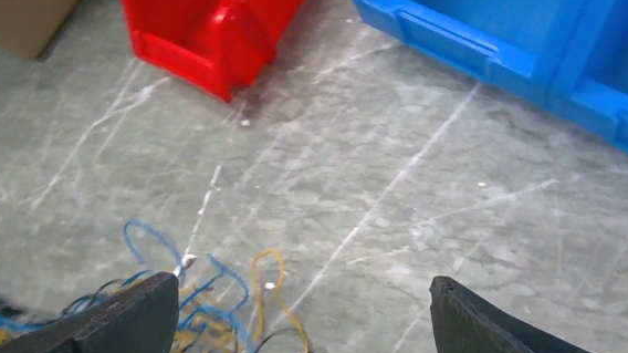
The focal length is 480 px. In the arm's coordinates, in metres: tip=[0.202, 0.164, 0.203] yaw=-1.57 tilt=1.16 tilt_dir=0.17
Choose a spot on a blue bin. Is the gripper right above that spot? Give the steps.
Blue bin: pixel (482, 12)
Going straight down, the gripper lands at: (417, 319)
Error right in the picture ≈ 0.061 m
Error up in the picture ≈ 0.224 m
Picture right, in the arm's axes = (cos(yaw), sin(yaw)) = (cos(-1.57), sin(-1.57)) = (0.001, -1.000)
Picture up, in the arm's axes = (-sin(yaw), cos(yaw)) = (1.000, 0.001)
Move = error right × picture right + error up × picture up = 0.061 × (0.001, -1.000) + 0.224 × (1.000, 0.001) = (0.224, -0.061) m
Goal = tip + move = (0.202, 0.164) + (0.224, -0.061) = (0.426, 0.103) m
Length of the move = √(0.224² + (-0.061)²) = 0.232 m
Lined up (within 0.02 m)? 0.232 ≥ 0.02, so no
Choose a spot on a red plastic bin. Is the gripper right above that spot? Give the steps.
Red plastic bin: pixel (216, 20)
Going straight down, the gripper lands at: (417, 319)
Error right in the picture ≈ -0.119 m
Error up in the picture ≈ 0.210 m
Picture right, in the arm's axes = (cos(yaw), sin(yaw)) = (cos(-1.57), sin(-1.57)) = (0.001, -1.000)
Picture up, in the arm's axes = (-sin(yaw), cos(yaw)) = (1.000, 0.001)
Move = error right × picture right + error up × picture up = -0.119 × (0.001, -1.000) + 0.210 × (1.000, 0.001) = (0.210, 0.119) m
Goal = tip + move = (0.202, 0.164) + (0.210, 0.119) = (0.412, 0.283) m
Length of the move = √(0.210² + 0.119²) = 0.241 m
Lined up (within 0.02 m)? 0.241 ≥ 0.02, so no
